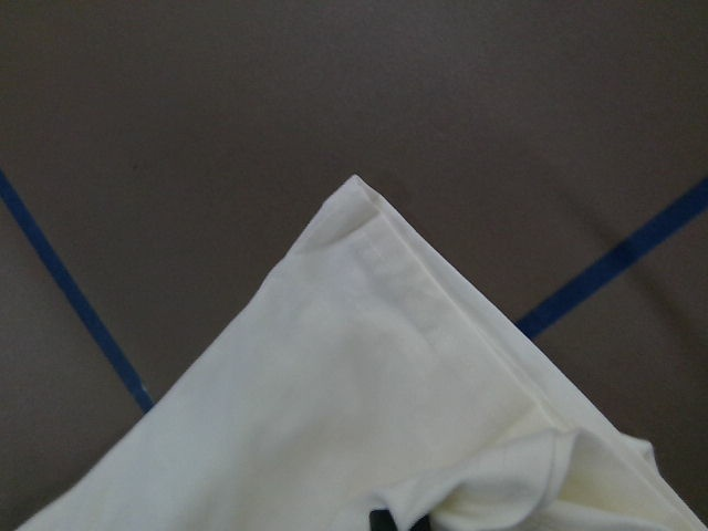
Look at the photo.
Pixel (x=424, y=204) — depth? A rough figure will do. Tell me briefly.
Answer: The camera is 24 cm from pixel (x=424, y=204).
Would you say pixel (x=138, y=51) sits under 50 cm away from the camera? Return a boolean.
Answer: True
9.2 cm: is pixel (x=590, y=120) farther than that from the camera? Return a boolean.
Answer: True
